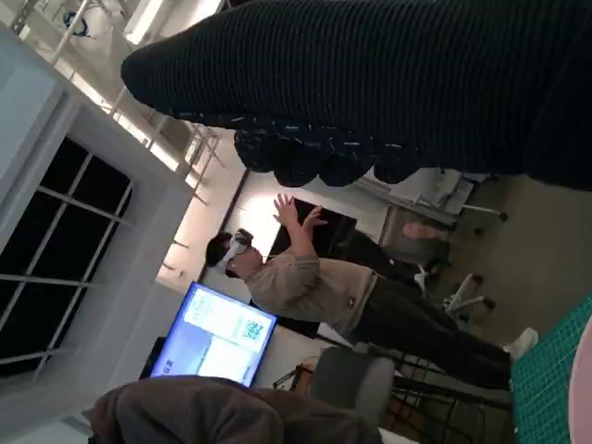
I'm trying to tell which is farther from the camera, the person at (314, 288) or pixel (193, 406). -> the person at (314, 288)
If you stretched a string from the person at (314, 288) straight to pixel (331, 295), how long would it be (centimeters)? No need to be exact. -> 7cm
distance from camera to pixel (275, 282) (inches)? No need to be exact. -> 55in
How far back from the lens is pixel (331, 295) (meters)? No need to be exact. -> 1.40m
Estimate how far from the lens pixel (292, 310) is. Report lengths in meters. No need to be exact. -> 1.44m
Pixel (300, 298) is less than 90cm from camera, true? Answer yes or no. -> no
